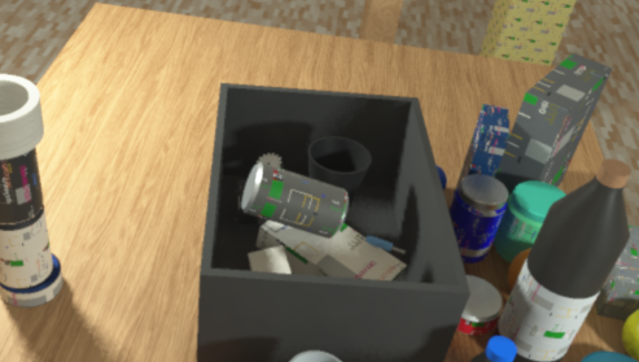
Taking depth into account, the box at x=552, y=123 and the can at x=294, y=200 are 0.416 m apart.
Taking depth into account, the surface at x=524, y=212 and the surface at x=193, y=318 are 0.489 m apart.
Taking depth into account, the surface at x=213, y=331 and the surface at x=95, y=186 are 0.409 m apart.
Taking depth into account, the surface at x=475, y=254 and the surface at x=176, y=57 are 0.736 m apart.
